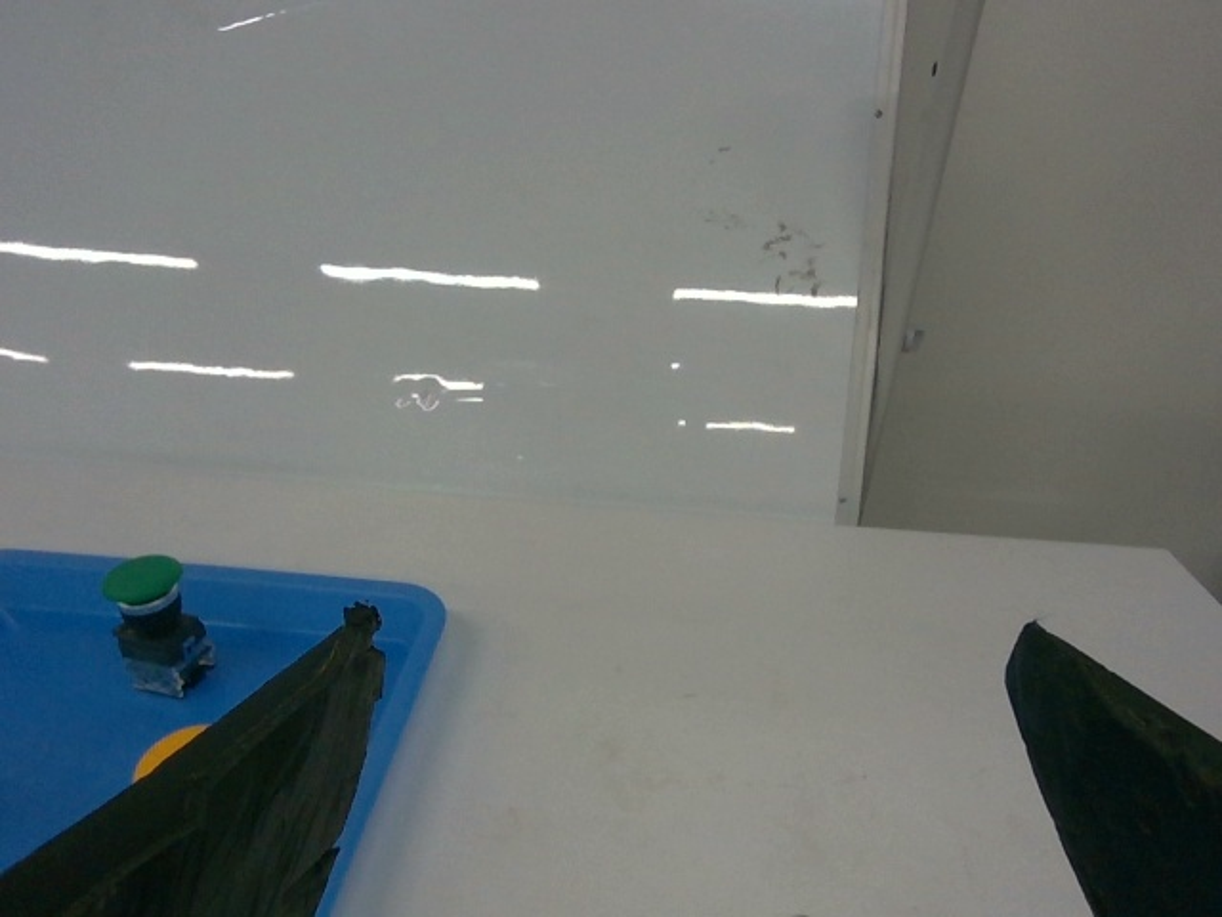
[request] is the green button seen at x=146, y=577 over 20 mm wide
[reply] Yes.
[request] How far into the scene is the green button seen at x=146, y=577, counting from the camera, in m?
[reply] Approx. 0.405 m.
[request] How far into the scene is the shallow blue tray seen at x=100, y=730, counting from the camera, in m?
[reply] Approx. 0.407 m.
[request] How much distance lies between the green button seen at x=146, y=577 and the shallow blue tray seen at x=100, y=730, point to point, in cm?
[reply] Approx. 8.7 cm.
